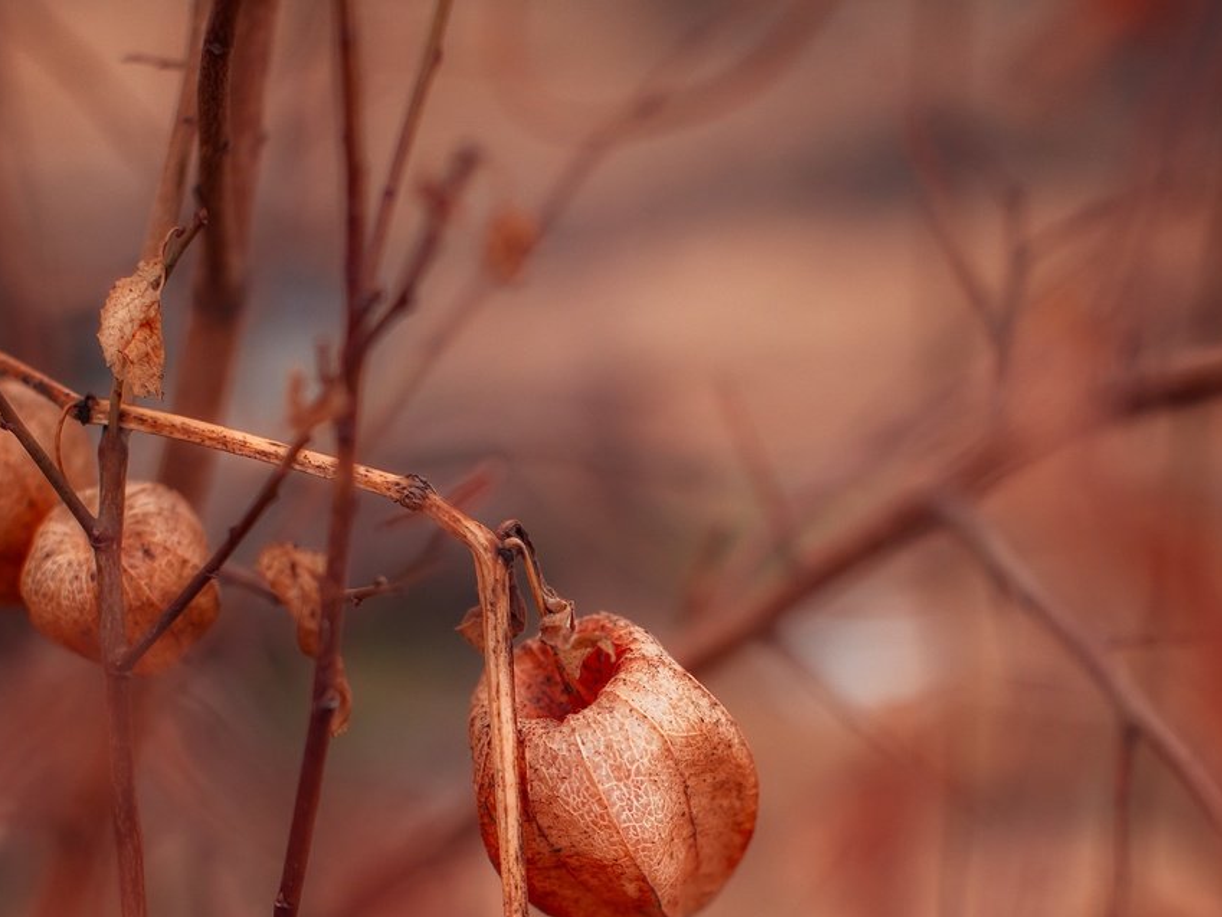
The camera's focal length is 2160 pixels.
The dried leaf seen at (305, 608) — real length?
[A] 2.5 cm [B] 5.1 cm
A
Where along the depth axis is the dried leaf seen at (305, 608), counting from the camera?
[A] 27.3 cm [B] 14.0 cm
A
